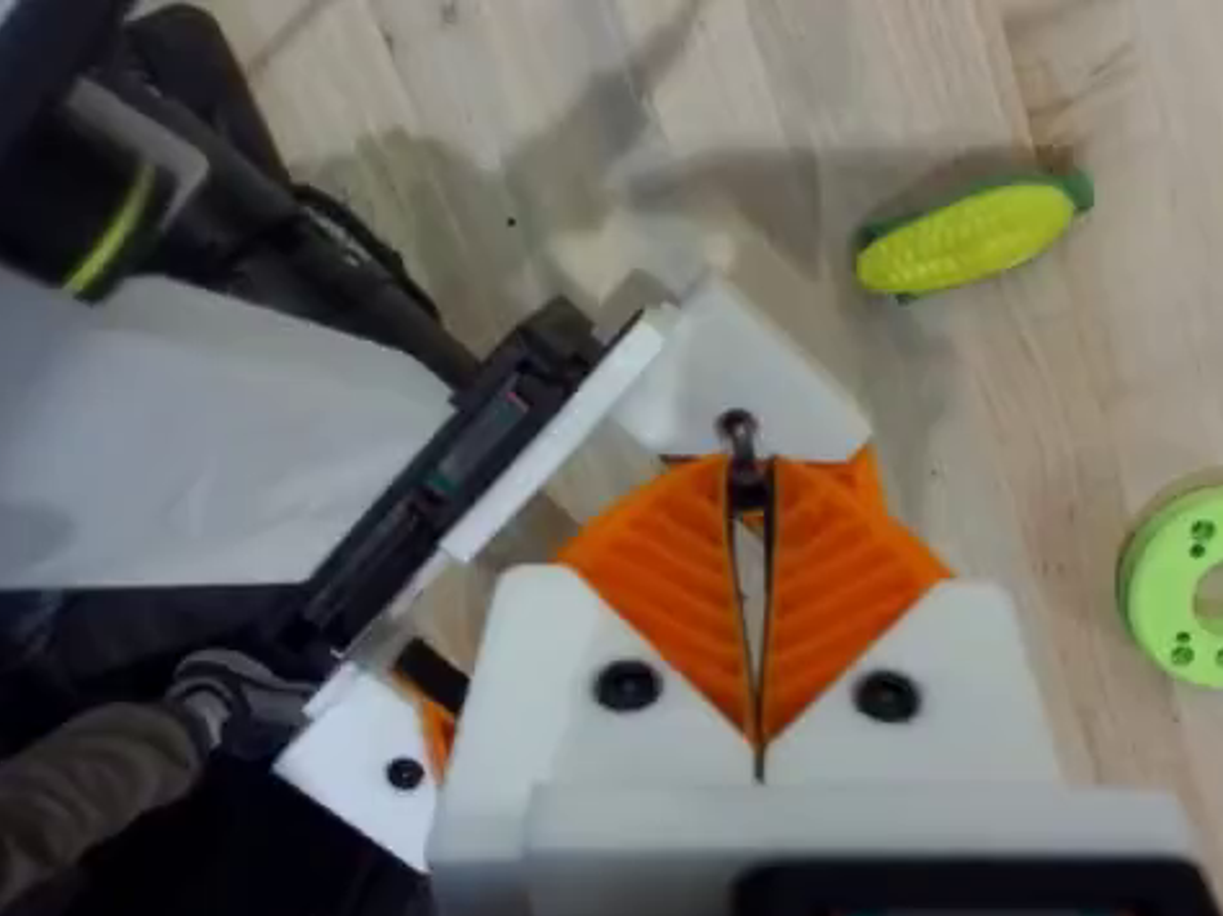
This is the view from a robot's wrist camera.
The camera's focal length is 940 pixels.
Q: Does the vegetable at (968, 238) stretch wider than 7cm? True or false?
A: False.
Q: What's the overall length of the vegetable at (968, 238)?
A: It comes to about 9.5cm.
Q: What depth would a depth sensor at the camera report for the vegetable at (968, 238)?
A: Depth: 35.6cm.
